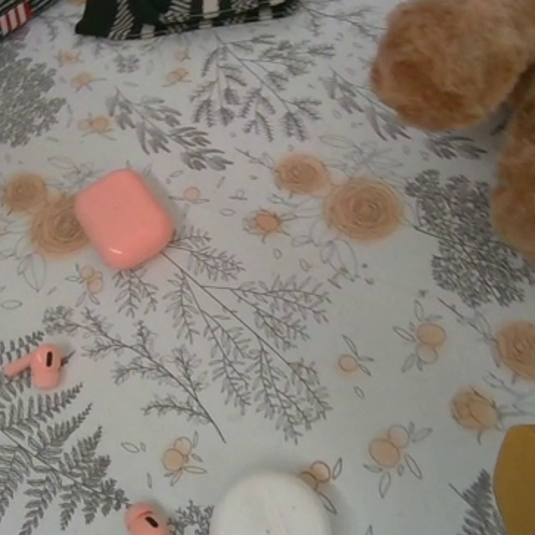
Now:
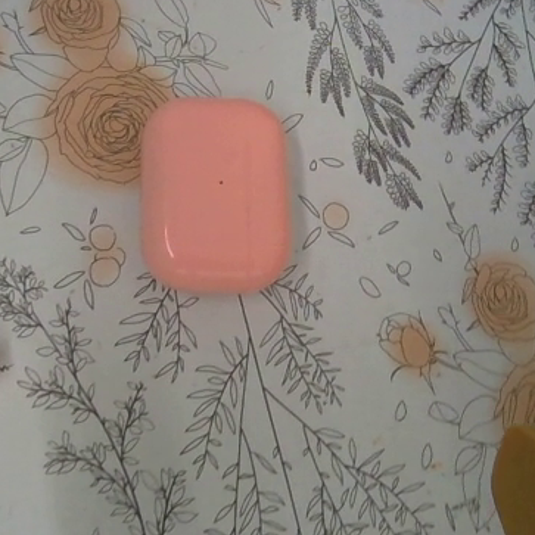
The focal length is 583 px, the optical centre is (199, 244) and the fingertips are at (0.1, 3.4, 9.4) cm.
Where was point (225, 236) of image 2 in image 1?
[132, 227]
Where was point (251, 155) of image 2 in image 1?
[125, 189]
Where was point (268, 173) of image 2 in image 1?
[137, 191]
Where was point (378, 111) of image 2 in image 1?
[185, 139]
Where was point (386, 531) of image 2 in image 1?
[303, 309]
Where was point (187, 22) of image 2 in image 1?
[74, 164]
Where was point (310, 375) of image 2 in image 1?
[220, 266]
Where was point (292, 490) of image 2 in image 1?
[242, 320]
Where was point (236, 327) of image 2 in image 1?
[171, 269]
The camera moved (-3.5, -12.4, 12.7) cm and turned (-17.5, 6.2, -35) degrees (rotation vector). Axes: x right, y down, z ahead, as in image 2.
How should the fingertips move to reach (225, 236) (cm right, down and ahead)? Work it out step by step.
Same point in image 1: (132, 227)
Lens distortion: small
Corrected for the turn = (132, 227) rotated by (17.5, -6.2, 35) degrees = (144, -9)
Parallax in y = -9 - 236 = -245 px
Pixels from centre = -9 - 244 = -253 px
Depth = (focal length · move down - pixels from centre · move ahead) / parallax = (583 · (-12.4) - (-253) · 12.7) / (-245) = (-7229.2 - (-3213.1)) / (-245) = -4016.1 / (-245) = 16.4 cm
Right of the camera = (x - centre x) · depth / focal length = (225 - 199) · 16.4 / 583 = 0.7 cm
Down from the camera = (y - centre y) · depth / focal length = (236 - 244) · 16.4 / 583 = -0.2 cm
From the fingertips = (right, down, depth) - fingertips = (0.7, -0.2, 16.4) - (0.1, 3.4, 9.4) = (0.6, -3.6, 7.0) cm
Is that point where the fingertips would close? no
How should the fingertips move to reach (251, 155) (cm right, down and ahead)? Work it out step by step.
Same point in image 1: (125, 189)
Lens distortion: small
Corrected for the turn = (125, 189) rotated by (17.5, -6.2, 35) degrees = (161, -51)
Parallax in y = -51 - 155 = -206 px
Pixels from centre = -51 - 244 = -295 px
Depth = (focal length · move down - pixels from centre · move ahead) / parallax = (583 · (-12.4) - (-295) · 12.7) / (-206) = (-7229.2 - (-3746.5)) / (-206) = -3482.7 / (-206) = 16.9 cm
Right of the camera = (x - centre x) · depth / focal length = (251 - 199) · 16.9 / 583 = 1.5 cm
Down from the camera = (y - centre y) · depth / focal length = (155 - 244) · 16.9 / 583 = -2.6 cm
From the fingertips = (right, down, depth) - fingertips = (1.5, -2.6, 16.9) - (0.1, 3.4, 9.4) = (1.4, -6.0, 7.5) cm
Is that point where the fingertips would close? no
